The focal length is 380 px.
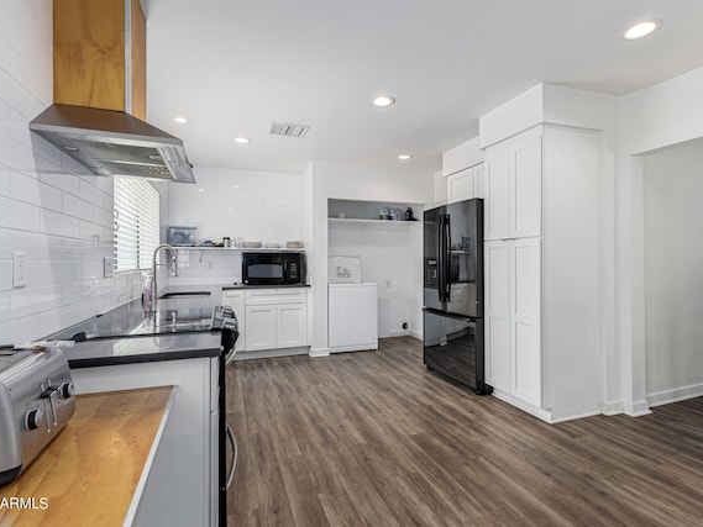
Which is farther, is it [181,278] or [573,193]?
[181,278]

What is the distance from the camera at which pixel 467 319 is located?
3470 mm

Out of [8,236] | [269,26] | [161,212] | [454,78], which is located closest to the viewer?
[8,236]

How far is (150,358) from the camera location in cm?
134

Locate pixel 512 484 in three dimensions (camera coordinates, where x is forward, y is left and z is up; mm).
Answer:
(2038, -878, -1207)

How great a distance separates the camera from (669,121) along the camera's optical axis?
2.66 metres

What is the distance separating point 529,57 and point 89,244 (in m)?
2.80

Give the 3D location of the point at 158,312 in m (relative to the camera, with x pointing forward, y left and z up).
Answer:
(2.46, 1.25, -0.32)

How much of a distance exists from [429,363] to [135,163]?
11.0ft

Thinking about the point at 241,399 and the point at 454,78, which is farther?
the point at 241,399

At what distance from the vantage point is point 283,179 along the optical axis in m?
5.40

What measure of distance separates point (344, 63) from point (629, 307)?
9.31 ft

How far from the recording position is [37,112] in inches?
57.3

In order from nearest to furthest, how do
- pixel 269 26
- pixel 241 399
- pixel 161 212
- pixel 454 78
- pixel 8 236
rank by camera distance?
pixel 8 236, pixel 269 26, pixel 454 78, pixel 241 399, pixel 161 212

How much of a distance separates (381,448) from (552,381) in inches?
55.7

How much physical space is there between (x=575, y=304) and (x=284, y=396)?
8.36ft

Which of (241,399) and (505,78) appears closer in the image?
(505,78)

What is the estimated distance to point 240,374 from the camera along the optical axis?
407cm

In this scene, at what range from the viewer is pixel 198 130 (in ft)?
12.0

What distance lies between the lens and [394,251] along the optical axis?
589 centimetres

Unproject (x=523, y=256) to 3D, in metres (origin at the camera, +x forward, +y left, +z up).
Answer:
(2.98, -1.37, 0.06)

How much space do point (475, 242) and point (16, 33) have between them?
3137 mm

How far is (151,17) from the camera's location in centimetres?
200
